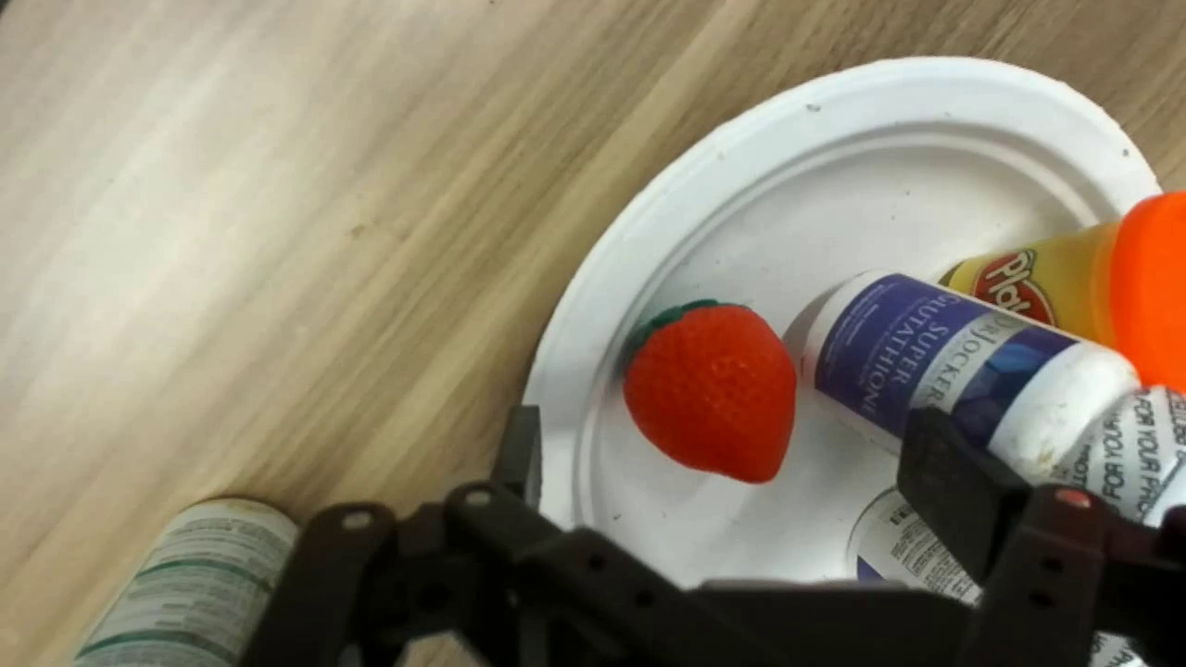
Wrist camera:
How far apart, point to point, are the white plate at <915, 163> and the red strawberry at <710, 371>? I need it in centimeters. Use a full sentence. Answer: The red strawberry at <710, 371> lies at a distance from the white plate at <915, 163> of about 8.9 centimeters.
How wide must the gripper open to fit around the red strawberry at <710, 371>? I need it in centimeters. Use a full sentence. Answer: The real-world width of the red strawberry at <710, 371> is close to 4.2 centimeters.
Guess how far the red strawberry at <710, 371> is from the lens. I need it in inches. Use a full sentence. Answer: The z-distance from the camera to the red strawberry at <710, 371> is 6.4 inches.
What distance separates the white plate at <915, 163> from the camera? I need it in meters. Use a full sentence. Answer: Seen from the camera, the white plate at <915, 163> lies at a depth of 0.192 meters.
